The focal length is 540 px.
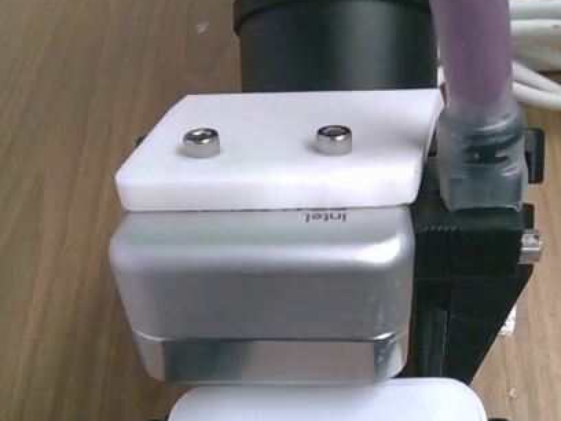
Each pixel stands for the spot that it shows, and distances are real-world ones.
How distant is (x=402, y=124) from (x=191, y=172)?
34mm

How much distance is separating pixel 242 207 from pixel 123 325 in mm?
152

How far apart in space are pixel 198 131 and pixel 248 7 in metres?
0.072

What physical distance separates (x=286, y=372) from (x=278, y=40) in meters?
0.089

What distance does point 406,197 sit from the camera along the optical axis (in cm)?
7.5

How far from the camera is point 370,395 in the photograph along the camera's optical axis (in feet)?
0.265

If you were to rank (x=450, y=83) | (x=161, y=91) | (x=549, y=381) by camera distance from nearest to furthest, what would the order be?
(x=450, y=83)
(x=549, y=381)
(x=161, y=91)

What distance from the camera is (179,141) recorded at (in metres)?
0.087

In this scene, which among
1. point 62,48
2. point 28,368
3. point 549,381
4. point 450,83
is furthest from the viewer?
point 62,48

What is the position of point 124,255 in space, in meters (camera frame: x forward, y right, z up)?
(0.073, -0.020, -0.006)

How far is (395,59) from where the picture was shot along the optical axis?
5.23 inches

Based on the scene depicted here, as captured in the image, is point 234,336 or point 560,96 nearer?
point 234,336

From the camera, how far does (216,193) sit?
77 mm

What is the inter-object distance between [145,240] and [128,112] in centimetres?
21.1

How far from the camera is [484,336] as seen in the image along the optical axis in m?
0.090

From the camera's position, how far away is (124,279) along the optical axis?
0.074 meters

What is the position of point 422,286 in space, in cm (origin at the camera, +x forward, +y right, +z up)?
(8.7, 2.4, -1.3)

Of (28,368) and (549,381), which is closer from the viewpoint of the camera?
(549,381)

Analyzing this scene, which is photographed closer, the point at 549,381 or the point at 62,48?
the point at 549,381

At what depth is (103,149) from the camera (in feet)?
0.852

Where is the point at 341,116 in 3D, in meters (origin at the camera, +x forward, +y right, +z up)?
(0.092, 0.010, 0.016)

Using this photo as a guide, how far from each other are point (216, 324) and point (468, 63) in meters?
0.047

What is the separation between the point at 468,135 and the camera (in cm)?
7.2
